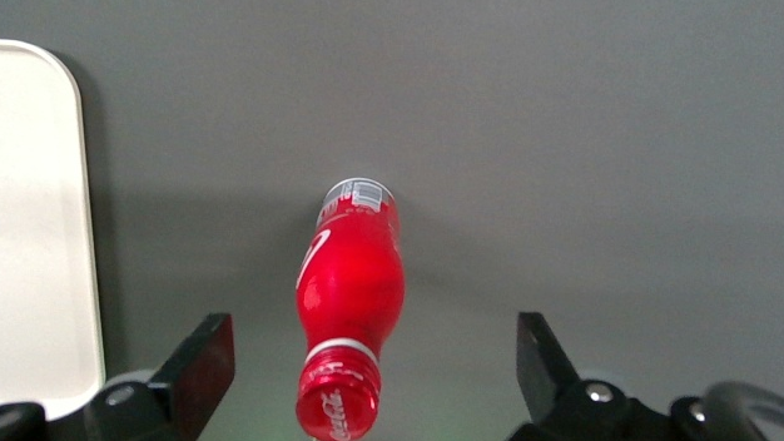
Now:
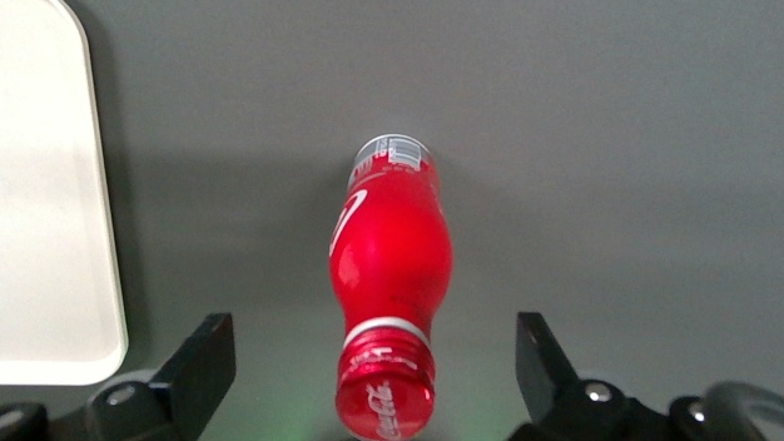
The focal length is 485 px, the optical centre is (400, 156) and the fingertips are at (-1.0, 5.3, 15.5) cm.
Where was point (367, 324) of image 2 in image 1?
[325, 344]
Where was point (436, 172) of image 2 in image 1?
[396, 212]
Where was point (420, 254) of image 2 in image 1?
[374, 285]
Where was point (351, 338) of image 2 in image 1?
[311, 356]
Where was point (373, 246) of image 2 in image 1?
[334, 277]
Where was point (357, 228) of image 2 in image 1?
[321, 262]
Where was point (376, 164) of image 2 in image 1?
[340, 206]
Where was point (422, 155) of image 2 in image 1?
[383, 198]
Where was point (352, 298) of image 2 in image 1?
[314, 322]
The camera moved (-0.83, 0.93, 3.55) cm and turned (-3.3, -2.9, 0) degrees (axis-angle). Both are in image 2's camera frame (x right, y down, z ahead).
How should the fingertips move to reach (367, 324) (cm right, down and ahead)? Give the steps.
In image 1: (325, 344)
Lens distortion: small
Corrected for the turn = (325, 344) rotated by (3.3, 2.9, 0) degrees = (351, 311)
Disparity in x = 351 - 367 = -16 px
Pixels from centre = 351 - 400 = -49 px
Depth = (focal length * move right - pixels from centre * move ahead) / disparity = (485 * (-0.83) - (-49) * 3.55) / (-16) = (-402.55 - (-173.95)) / (-16) = -228.6 / (-16) = 14.3 cm
Right of the camera = (x - centre x) * depth / focal length = (367 - 400) * 14.3 / 485 = -1.0 cm
Down from the camera = (y - centre y) * depth / focal length = (324 - 156) * 14.3 / 485 = 5.0 cm
Offset = (right, down, depth) - fingertips = (-1.0, 5.0, 14.3) - (-1.0, 5.3, 15.5) = (0.0, -0.3, -1.2) cm
Between the fingers? yes
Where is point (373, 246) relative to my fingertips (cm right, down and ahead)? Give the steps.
In image 1: (334, 277)
Lens distortion: small, but the point shifts too little to triangulate reliably
Depth by eye: about 16.9 cm
Right of the camera = (x - centre x) * depth / focal length = (373 - 400) * 16.9 / 485 = -0.9 cm
Down from the camera = (y - centre y) * depth / focal length = (246 - 156) * 16.9 / 485 = 3.1 cm
Offset = (right, down, depth) - fingertips = (-0.9, 3.1, 16.9) - (-1.0, 5.3, 15.5) = (0.1, -2.2, 1.4) cm
Between the fingers? no
